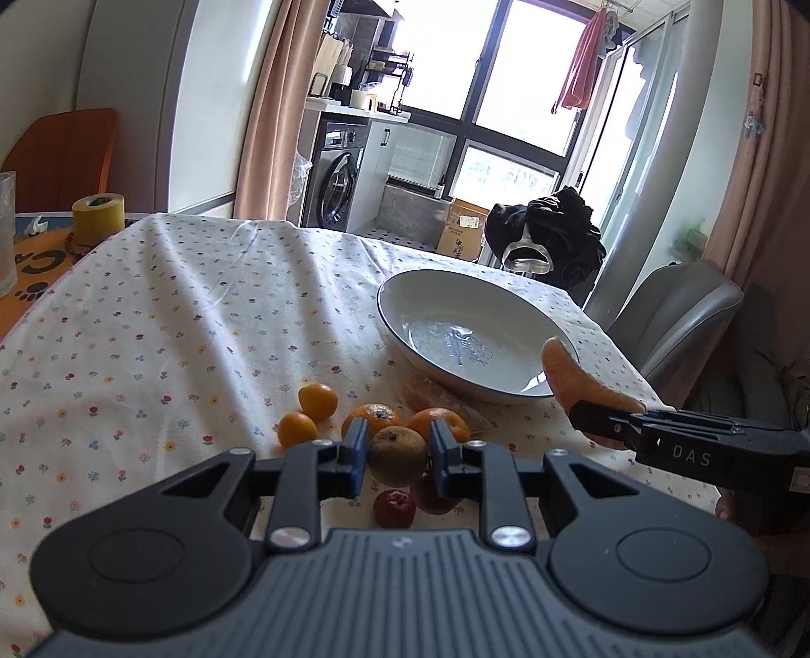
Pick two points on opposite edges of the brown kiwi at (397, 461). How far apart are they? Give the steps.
Actual size ≈ 2.3 cm
Edge pixels: (397, 426), (397, 487)
Apparent size = 487 − 426 = 61 px
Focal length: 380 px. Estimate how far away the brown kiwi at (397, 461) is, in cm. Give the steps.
Depth = focal length × actual size / apparent size = 380 × 2.3 / 61 = 14.3 cm
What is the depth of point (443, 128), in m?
2.504
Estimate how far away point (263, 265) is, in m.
0.408
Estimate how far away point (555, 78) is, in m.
2.050
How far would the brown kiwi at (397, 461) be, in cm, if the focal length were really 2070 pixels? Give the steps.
Depth = focal length × actual size / apparent size = 2070 × 2.3 / 61 = 78.0 cm
